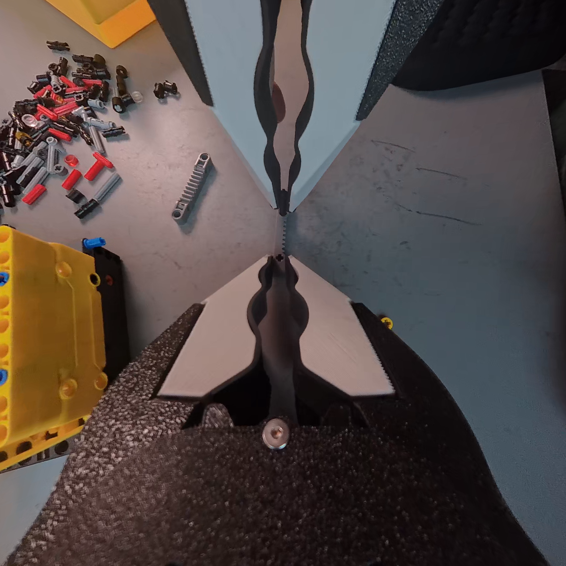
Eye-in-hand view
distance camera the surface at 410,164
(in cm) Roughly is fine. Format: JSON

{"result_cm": 18}

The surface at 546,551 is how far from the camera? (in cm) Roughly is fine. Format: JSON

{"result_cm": 12}

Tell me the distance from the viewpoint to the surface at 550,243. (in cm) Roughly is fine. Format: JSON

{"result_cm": 17}

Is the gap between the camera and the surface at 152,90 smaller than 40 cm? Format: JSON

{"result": true}

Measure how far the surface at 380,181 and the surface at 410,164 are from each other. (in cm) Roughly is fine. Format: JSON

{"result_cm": 3}

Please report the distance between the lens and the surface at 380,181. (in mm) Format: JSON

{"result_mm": 177}

